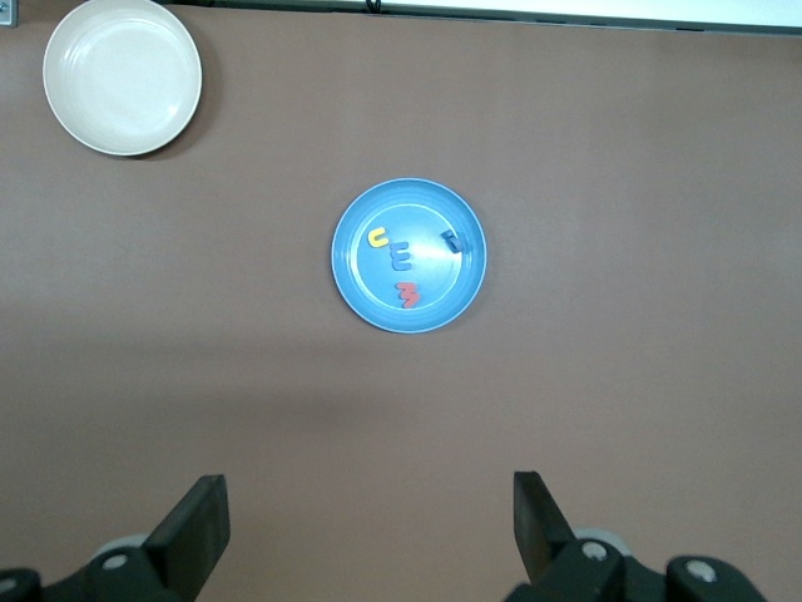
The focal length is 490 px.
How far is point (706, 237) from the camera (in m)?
0.64
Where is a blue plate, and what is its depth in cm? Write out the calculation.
Location: (407, 247)
Endpoints: (409, 178), (409, 332)
Size in the image = 332 − 178 = 154 px
Physical size ≈ 19.7 cm
Distance = focal length × physical size ÷ size in the image = 490 × 19.7 ÷ 154 = 62.7 cm
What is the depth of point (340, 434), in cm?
64.8
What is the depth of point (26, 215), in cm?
63.4
